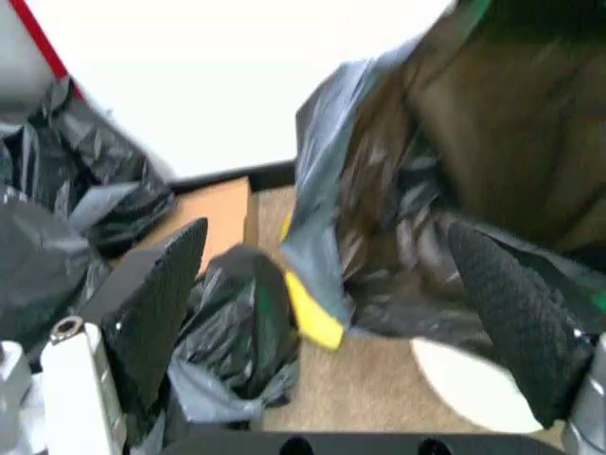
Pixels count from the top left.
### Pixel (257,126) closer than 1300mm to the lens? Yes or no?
Yes

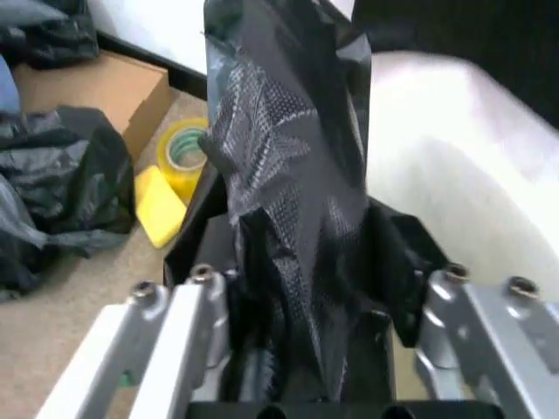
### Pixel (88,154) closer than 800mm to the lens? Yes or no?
Yes

